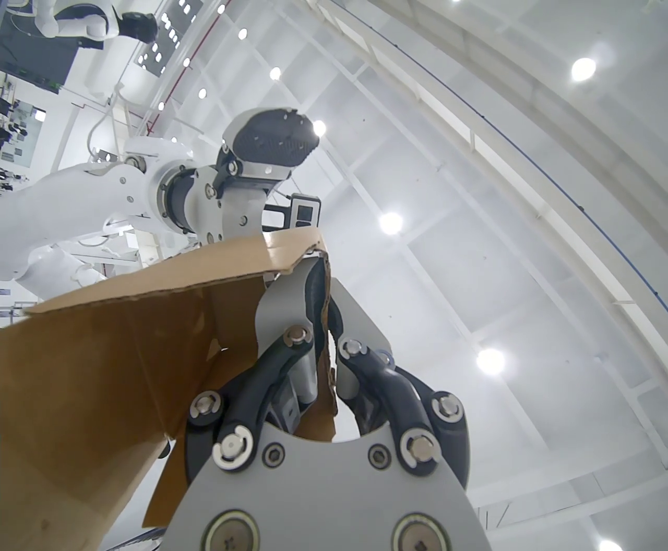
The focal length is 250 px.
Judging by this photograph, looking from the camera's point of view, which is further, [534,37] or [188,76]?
[188,76]

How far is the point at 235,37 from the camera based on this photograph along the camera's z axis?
30.643ft

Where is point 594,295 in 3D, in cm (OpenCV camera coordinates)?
(554.5, 27.2, 477.0)

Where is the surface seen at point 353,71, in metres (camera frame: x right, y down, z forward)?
(0.878, -6.753, 7.691)

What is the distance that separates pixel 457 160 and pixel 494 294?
3.707m

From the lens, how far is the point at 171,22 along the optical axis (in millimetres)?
8772

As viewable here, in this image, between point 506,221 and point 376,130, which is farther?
point 376,130

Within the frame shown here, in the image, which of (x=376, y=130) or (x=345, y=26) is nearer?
(x=345, y=26)

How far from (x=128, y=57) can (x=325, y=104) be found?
8.264 meters

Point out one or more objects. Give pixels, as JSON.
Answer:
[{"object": "carton", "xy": [120, 345]}]

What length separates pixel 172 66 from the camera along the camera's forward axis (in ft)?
32.230

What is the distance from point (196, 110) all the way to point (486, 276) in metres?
12.894

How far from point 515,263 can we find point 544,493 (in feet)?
19.839

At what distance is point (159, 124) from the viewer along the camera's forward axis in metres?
11.366

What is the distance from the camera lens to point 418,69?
5.168 metres

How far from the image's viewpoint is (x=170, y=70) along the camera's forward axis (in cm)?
990.5

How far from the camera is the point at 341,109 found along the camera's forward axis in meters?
8.267

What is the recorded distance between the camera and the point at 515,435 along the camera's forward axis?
622.5 centimetres
